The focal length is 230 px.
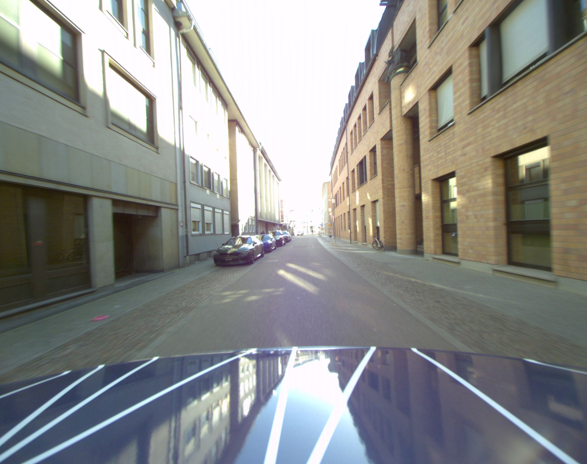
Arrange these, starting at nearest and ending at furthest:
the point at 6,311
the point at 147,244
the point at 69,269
the point at 6,311, the point at 69,269, the point at 147,244

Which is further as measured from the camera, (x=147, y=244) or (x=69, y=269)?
(x=147, y=244)

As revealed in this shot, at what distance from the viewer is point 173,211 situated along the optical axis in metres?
10.1

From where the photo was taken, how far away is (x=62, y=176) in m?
5.50

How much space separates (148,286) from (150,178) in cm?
404

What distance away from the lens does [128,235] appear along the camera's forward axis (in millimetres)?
9075

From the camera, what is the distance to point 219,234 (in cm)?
1543

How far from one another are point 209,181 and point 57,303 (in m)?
10.0

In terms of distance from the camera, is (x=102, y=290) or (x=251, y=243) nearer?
(x=102, y=290)

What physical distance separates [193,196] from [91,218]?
19.6ft

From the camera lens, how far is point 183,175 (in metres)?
10.9

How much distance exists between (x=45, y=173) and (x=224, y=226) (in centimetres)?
1136

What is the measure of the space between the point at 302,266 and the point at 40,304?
25.9 ft

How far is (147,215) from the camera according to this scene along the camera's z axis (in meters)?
8.58

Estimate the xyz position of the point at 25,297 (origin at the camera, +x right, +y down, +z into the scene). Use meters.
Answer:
(-5.76, 1.37, 4.80)

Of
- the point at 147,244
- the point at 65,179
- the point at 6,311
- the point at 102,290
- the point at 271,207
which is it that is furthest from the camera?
the point at 271,207

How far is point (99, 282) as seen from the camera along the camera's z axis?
640cm

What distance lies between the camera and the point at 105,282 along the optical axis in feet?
21.6

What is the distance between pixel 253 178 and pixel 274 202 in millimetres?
15696

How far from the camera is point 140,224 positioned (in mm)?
9205

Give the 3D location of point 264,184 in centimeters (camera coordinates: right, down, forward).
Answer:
(-463, -644, 3122)

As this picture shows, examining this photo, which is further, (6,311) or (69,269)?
(69,269)

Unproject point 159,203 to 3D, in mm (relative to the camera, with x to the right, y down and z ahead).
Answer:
(-5544, -1148, 9146)
